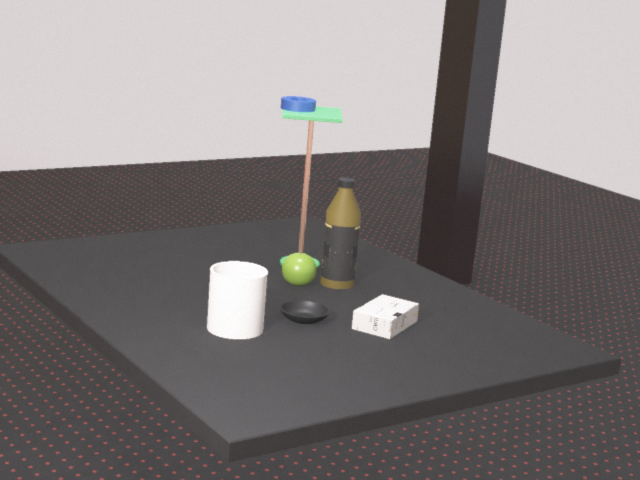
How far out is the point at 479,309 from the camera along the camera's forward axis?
80.29 inches

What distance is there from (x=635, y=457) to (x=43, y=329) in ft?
6.90

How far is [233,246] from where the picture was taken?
2288 millimetres

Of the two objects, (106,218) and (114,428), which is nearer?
(114,428)

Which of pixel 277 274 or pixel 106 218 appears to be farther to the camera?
pixel 106 218

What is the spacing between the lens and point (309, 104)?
2101 mm

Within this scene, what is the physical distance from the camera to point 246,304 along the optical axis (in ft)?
5.87

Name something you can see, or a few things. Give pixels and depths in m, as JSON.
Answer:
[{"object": "bottle", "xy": [341, 238], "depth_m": 2.057}, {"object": "box", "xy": [385, 316], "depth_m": 1.863}]

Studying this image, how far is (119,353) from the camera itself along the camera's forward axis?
5.626 feet

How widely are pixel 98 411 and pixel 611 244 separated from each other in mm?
3332

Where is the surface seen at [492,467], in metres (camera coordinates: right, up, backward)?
(0.512, -0.675, -3.399)

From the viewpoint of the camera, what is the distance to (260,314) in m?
1.81

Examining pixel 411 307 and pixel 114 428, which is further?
pixel 114 428

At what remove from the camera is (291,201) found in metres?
6.30

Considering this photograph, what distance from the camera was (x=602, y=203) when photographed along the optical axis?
22.607 ft

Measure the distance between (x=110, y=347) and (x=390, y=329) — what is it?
0.45m

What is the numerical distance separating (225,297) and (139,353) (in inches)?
6.45

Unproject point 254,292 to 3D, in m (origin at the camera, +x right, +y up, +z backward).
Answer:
(-0.102, -0.082, -1.790)
